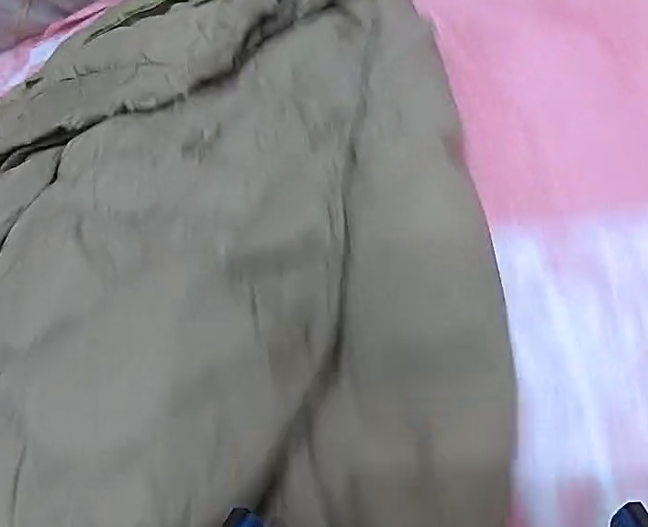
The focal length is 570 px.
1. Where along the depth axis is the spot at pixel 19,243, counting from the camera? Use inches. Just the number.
9.7
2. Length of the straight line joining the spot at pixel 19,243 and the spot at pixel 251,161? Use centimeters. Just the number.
12.8
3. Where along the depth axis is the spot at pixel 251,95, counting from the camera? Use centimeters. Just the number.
25.0
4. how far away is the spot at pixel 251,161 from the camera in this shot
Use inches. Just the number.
8.3
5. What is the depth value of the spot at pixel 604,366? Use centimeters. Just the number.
13.2
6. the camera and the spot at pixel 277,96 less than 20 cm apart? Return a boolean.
false
